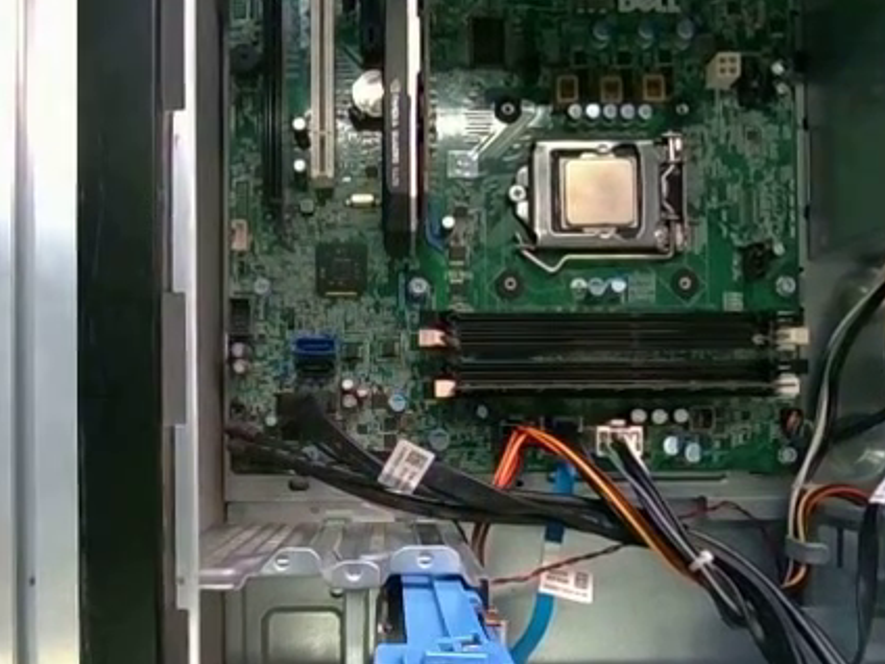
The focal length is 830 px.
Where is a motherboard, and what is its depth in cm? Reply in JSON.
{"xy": [512, 130], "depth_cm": 35.1}
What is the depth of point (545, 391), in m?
0.338
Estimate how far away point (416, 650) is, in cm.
14.2
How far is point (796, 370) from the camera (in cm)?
33.4
